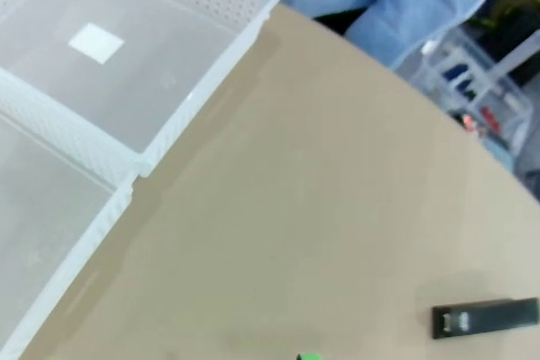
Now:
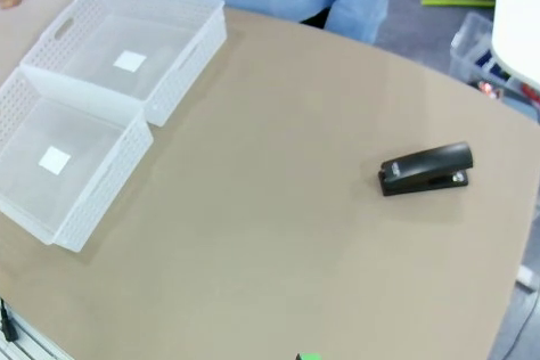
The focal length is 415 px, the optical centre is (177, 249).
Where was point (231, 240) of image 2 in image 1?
out of view
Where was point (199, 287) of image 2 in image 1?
out of view
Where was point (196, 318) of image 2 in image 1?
out of view
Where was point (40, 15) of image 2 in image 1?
out of view
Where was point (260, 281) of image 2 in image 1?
out of view
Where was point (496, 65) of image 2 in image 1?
[463, 81]
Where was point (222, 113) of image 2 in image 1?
[243, 173]
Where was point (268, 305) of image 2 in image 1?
out of view
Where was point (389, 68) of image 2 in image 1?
[458, 150]
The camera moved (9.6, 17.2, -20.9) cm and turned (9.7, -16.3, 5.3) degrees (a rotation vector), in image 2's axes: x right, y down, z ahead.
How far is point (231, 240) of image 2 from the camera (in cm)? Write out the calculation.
In image 1: out of view, so can't triangulate
Depth ≈ 49.5 cm
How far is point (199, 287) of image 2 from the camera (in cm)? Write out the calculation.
In image 1: out of view, so can't triangulate
Depth ≈ 48.9 cm
